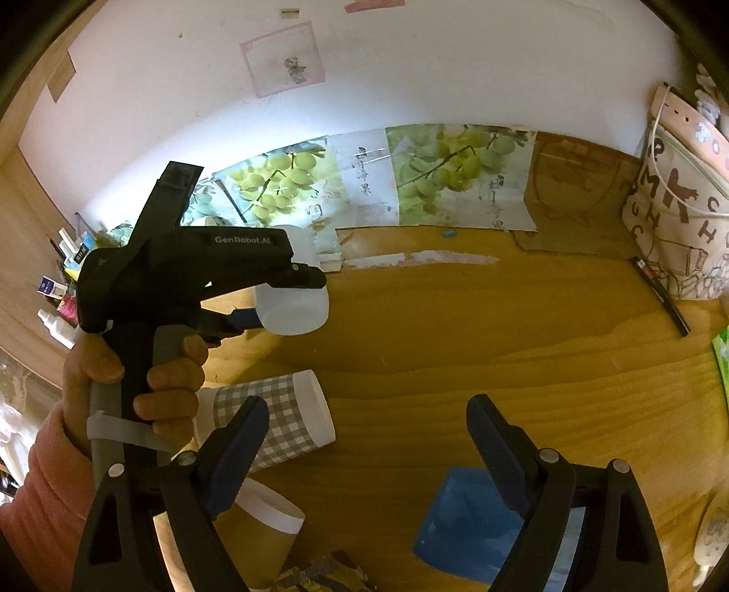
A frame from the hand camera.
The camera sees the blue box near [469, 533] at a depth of 10.3 cm.
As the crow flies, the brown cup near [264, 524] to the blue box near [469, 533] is 11.3 cm.
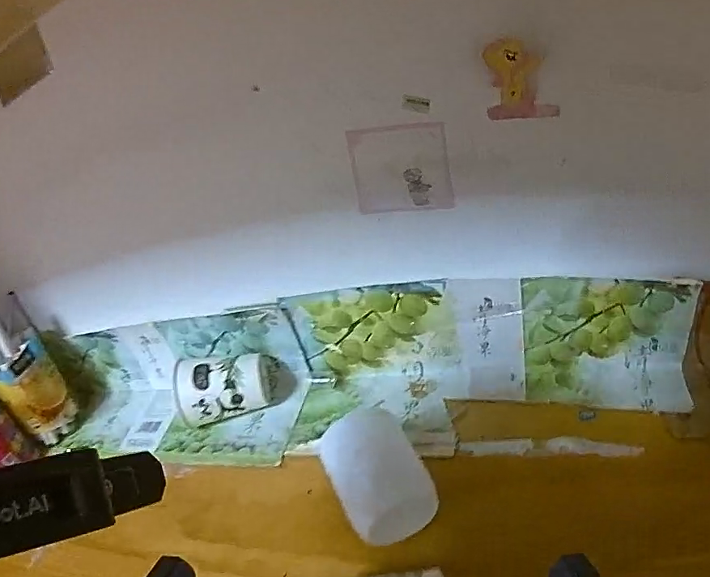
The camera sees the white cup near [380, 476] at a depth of 31.7 cm.
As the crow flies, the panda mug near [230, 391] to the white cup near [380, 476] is 18.8 cm.
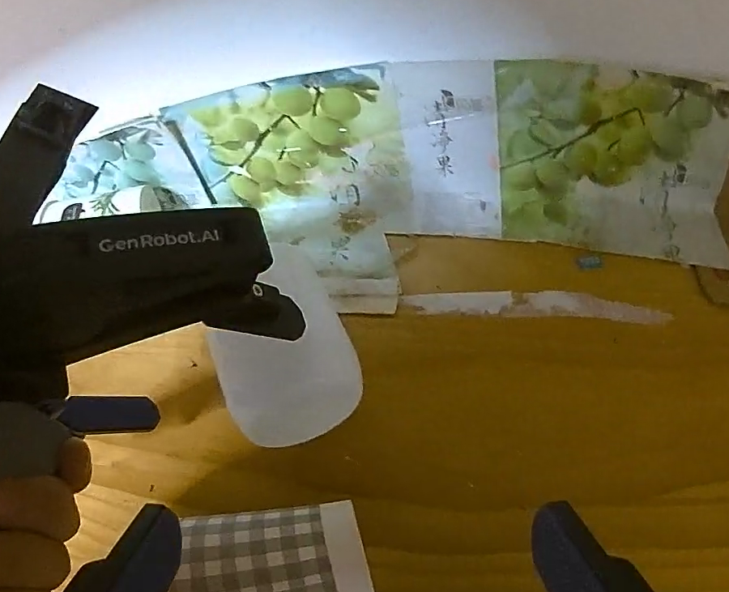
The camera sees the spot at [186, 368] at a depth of 27.8 cm.
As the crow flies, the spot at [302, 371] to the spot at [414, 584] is 10.1 cm.
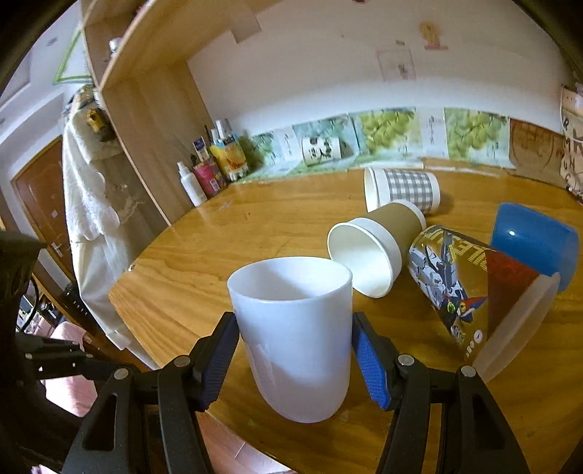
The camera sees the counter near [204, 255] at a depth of 34.8 cm.
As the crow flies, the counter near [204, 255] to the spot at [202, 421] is 93.1 cm.
